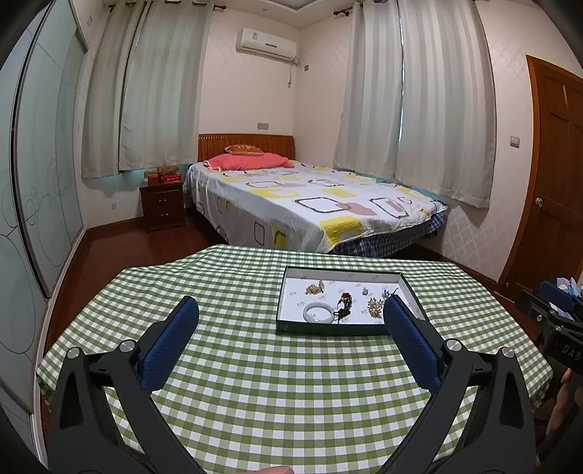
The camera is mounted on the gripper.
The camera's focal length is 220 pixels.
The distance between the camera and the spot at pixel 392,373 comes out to 31.7 centimeters.
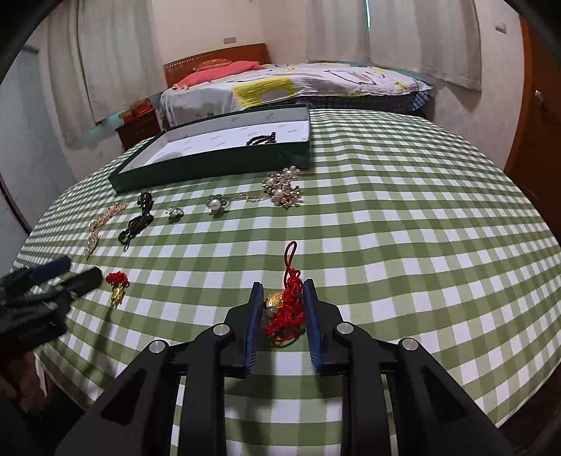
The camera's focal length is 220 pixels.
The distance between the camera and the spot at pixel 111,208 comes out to 25.1 centimeters.
